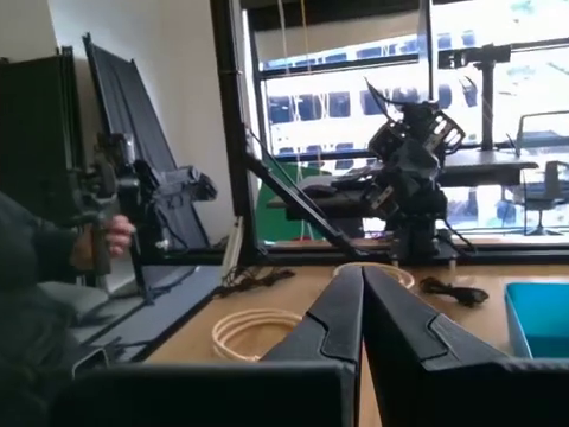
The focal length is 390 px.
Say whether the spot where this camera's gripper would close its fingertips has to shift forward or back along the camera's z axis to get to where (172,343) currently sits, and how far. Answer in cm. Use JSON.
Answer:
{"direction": "forward", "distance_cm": 43.9}

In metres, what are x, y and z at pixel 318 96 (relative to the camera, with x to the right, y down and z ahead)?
(0.301, -1.013, 3.317)

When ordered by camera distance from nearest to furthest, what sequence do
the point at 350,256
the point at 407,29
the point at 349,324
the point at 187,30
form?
the point at 349,324
the point at 350,256
the point at 187,30
the point at 407,29

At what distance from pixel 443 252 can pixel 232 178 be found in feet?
1.46

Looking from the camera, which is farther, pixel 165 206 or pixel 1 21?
pixel 1 21

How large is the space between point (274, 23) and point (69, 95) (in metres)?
2.05

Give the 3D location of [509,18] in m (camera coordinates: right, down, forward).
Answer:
(1.817, -1.584, 2.902)

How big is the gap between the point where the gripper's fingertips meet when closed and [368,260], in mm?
677

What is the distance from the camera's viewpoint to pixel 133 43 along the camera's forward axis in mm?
2347

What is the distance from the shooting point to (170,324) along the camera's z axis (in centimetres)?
61.0

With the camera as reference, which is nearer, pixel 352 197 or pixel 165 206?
pixel 165 206

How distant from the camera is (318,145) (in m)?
3.41

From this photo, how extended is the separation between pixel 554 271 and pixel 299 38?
3.09 metres

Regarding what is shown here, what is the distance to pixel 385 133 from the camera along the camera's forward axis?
1.929 feet

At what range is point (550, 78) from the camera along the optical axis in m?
2.90

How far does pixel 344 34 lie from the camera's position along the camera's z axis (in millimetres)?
3154

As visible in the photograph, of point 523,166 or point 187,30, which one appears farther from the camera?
point 187,30

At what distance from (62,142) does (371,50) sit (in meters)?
2.40

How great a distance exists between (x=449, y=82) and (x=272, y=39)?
5.058ft

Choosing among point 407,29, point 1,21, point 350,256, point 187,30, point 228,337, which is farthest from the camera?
point 407,29

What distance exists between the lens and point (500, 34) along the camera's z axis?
9.649 feet

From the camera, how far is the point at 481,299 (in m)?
0.53

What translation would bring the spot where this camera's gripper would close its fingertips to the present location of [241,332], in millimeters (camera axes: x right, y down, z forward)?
(-83, 151, 448)

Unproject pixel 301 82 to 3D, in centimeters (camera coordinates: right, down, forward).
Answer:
(15.8, -113.7, 333.3)

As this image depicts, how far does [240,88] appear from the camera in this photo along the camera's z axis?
75.2 cm

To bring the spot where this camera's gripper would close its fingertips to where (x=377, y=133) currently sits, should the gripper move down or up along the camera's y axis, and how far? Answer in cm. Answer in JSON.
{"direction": "up", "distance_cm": 14.7}

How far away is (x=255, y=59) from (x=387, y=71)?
1152 millimetres
